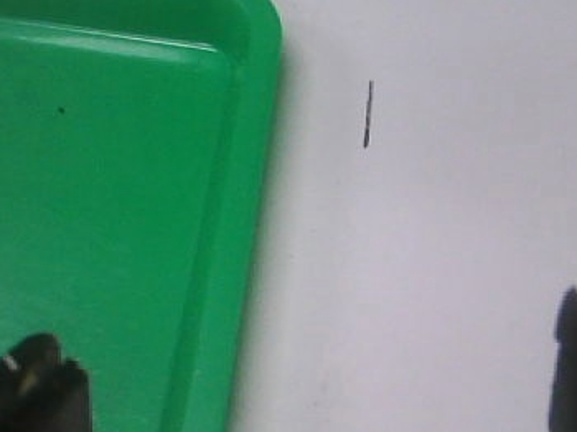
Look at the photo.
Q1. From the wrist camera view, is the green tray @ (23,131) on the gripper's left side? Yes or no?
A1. Yes.

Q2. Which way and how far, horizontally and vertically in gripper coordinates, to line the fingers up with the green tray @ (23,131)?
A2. The gripper should go 12.6 centimetres left and 4.1 centimetres down.

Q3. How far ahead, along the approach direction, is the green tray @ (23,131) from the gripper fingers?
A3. That'd be 24.2 centimetres.

